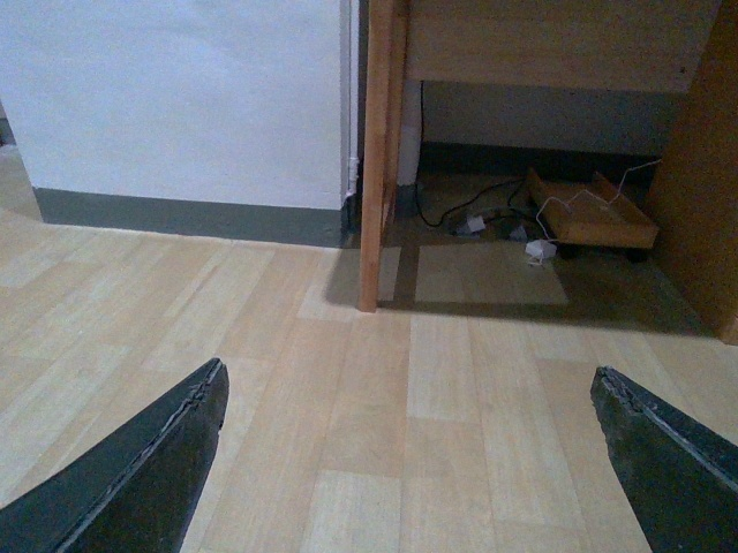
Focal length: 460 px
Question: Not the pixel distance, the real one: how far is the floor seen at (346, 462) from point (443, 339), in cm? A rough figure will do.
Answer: The distance is about 35 cm.

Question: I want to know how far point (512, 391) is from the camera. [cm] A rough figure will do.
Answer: Estimated at 80 cm.

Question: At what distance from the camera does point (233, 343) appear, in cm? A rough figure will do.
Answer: That's 90 cm.

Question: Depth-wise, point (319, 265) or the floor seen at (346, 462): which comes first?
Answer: The floor seen at (346, 462) is in front.

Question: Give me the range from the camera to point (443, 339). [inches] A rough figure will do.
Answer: It's roughly 36 in from the lens.

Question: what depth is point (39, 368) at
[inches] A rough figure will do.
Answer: 32 in.

